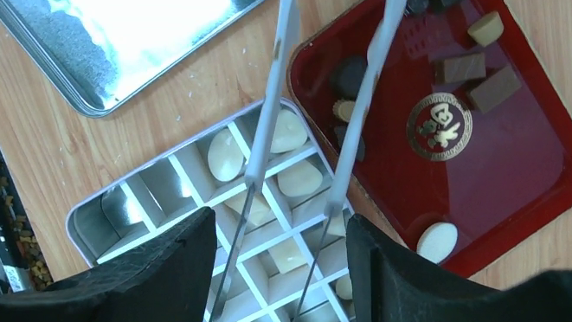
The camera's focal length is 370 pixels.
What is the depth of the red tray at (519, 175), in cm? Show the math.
Actual size ~ 16.7 cm
Edges: (367, 192), (544, 70)
Apparent size = sqrt((544 - 367)**2 + (192 - 70)**2) = 215 px
Depth = focal length * actual size / apparent size = 370 * 16.7 / 215 = 28.7 cm
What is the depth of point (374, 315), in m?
0.093
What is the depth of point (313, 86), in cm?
29.3
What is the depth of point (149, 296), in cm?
8.2
